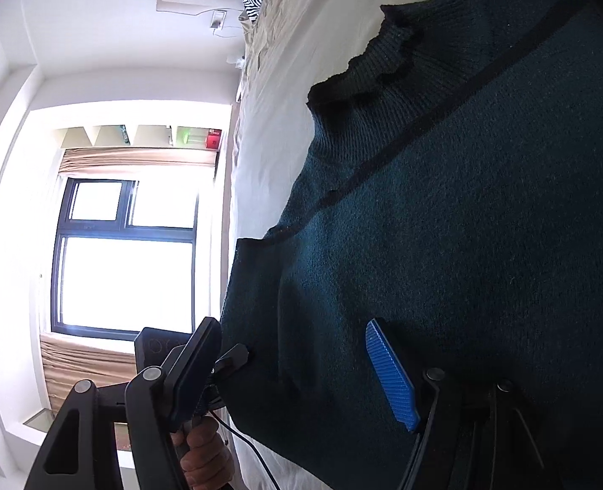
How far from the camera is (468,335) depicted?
7.4 cm

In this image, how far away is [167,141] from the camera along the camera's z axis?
2.049 metres

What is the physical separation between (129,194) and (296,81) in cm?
246.2

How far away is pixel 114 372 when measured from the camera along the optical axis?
138.3 centimetres

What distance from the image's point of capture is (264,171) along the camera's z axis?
36.9 cm

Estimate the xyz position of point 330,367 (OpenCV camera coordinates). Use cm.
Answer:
(1.7, 7.0, 13.8)

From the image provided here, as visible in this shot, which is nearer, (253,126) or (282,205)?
(282,205)

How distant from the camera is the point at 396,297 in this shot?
4.16 inches

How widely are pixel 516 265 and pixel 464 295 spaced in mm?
23

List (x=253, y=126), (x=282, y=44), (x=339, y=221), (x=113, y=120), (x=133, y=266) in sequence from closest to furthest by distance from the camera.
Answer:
(x=339, y=221) → (x=282, y=44) → (x=253, y=126) → (x=113, y=120) → (x=133, y=266)

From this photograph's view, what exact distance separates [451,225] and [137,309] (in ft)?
8.145

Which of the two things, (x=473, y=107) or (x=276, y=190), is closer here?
(x=473, y=107)

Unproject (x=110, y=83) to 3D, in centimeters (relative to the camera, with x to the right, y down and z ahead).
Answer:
(-143.3, -124.7, 127.9)

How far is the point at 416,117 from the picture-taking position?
0.333 ft

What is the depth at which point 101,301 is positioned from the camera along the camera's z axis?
1784 millimetres

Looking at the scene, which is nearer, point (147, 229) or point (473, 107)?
point (473, 107)

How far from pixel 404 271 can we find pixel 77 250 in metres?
2.691

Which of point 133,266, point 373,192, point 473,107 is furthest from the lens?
point 133,266

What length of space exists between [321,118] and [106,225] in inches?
100.57

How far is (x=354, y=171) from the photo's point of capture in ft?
0.469

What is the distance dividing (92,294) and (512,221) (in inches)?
103.18

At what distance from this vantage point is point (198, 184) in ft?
7.674

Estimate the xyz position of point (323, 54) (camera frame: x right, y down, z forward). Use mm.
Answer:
(23, -186, 204)
